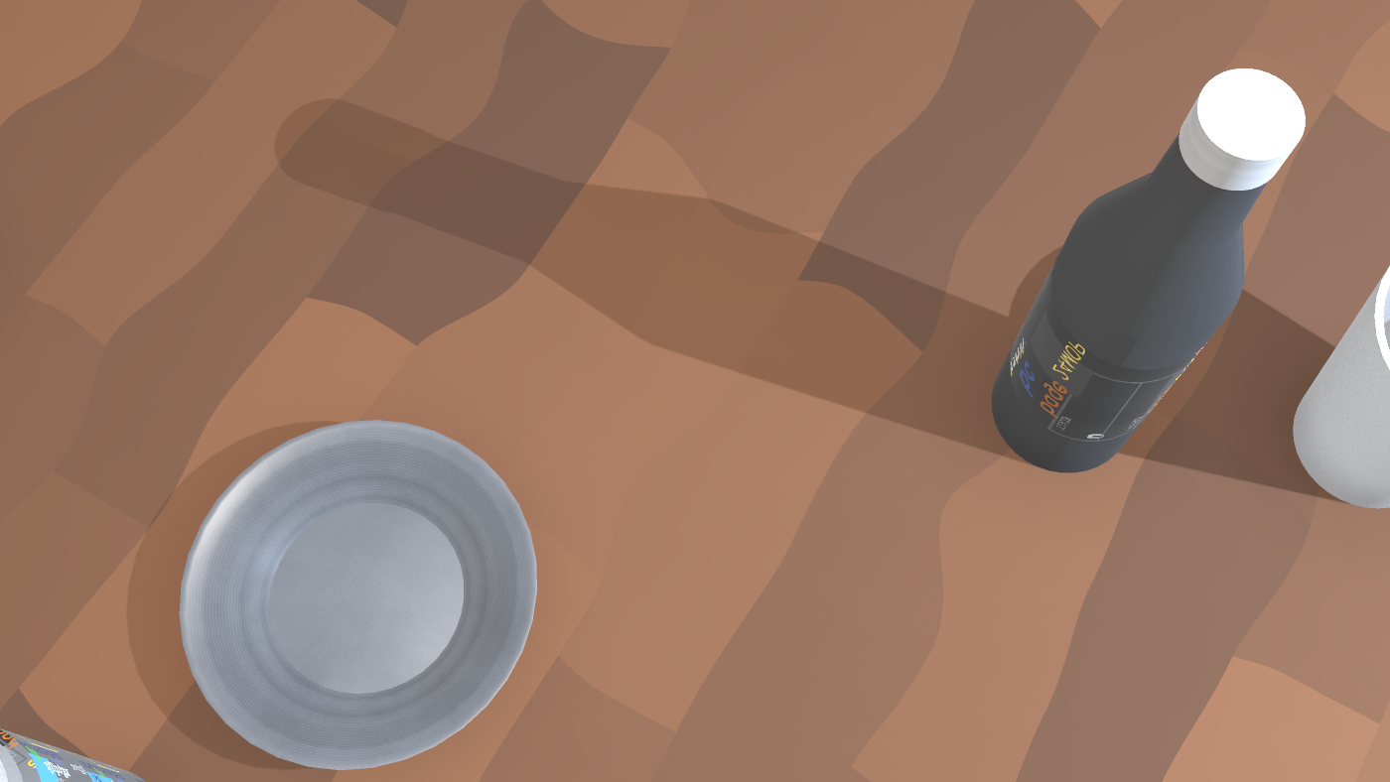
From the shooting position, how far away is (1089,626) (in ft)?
1.93

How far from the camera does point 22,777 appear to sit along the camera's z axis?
1.468ft

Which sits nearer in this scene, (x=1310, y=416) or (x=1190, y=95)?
(x=1310, y=416)

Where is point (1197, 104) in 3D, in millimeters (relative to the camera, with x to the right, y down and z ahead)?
(141, -80, 410)

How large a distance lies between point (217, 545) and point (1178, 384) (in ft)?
1.33

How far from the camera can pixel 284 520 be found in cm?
59.8

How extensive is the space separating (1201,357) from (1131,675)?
14.5 centimetres

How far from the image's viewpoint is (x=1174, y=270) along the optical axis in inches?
18.12

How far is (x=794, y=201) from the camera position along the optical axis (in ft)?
2.17

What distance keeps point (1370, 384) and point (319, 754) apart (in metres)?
0.41

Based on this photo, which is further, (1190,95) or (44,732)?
(1190,95)

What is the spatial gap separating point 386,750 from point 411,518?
0.317ft

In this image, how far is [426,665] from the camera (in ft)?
1.91

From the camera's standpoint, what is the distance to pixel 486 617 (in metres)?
0.58

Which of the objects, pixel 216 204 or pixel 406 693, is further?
pixel 216 204

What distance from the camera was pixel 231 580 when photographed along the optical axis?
586 mm

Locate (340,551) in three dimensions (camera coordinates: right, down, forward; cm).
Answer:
(-14.5, 6.6, 59.8)
